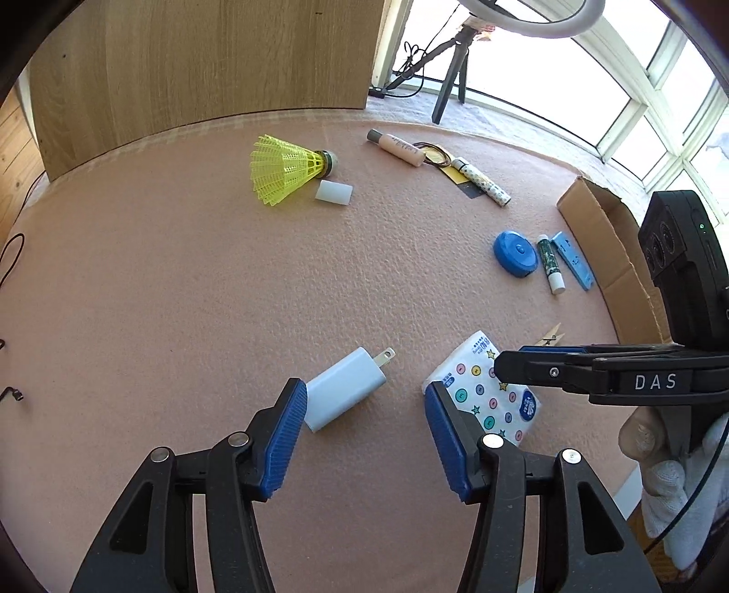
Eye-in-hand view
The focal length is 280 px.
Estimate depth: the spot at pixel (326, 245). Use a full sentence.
The camera's distance to the spot at pixel (326, 245) comes out to 228 millimeters.
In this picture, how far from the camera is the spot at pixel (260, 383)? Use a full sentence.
Along the camera's viewing axis, the spot at pixel (260, 383) is 172 millimeters out.
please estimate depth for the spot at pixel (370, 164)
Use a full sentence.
The image puts the spot at pixel (370, 164) at a depth of 289 millimeters.
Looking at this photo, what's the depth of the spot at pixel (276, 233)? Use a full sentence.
The range from the camera to the spot at pixel (276, 233) is 225 millimeters.
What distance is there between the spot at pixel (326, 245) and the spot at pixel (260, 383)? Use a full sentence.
Measured in 3D, the distance from the spot at pixel (326, 245) to the spot at pixel (260, 383) is 122 millimeters.
